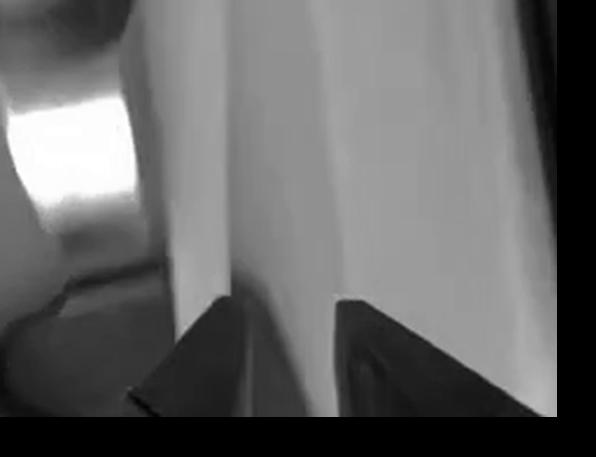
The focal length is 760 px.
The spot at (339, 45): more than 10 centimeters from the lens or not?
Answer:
Yes
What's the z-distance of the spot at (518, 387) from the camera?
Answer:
Roughly 17.2 centimeters
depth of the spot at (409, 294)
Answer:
Roughly 16.8 centimeters
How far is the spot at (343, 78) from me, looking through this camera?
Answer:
Roughly 16.1 centimeters
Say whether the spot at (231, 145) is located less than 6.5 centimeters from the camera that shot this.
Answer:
No
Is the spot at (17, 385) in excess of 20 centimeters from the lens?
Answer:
No
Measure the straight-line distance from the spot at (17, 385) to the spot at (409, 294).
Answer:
Roughly 8.5 centimeters
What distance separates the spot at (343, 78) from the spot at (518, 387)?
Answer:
Roughly 7.9 centimeters
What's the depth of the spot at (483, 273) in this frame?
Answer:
Roughly 16.9 centimeters
